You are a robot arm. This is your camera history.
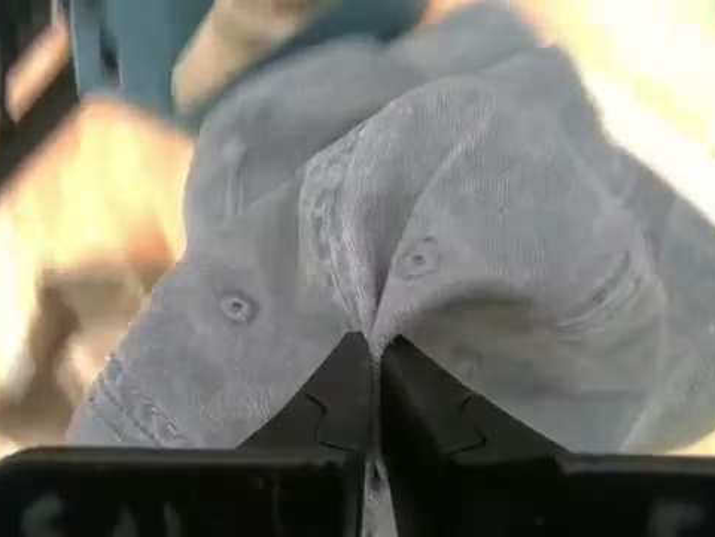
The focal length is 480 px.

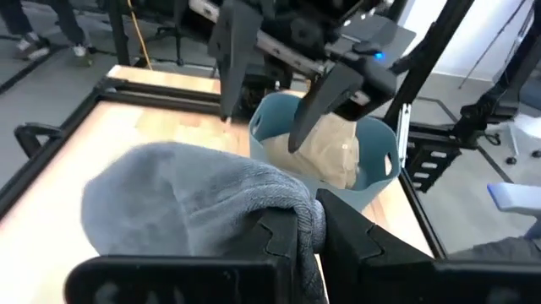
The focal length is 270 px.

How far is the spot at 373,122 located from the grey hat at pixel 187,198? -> 0.524 metres
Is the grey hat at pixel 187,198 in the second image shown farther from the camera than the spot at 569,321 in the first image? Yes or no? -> no
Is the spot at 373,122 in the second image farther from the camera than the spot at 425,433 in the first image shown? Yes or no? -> yes
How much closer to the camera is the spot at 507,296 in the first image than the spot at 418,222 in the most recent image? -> 0.433 metres
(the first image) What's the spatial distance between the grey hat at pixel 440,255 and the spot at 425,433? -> 0.065 metres
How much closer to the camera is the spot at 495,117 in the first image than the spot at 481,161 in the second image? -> 2.113 metres
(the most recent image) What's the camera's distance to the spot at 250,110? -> 0.686 metres
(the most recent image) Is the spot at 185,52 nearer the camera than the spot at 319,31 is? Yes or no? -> no
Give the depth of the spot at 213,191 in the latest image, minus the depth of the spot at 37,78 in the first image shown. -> -0.504 metres
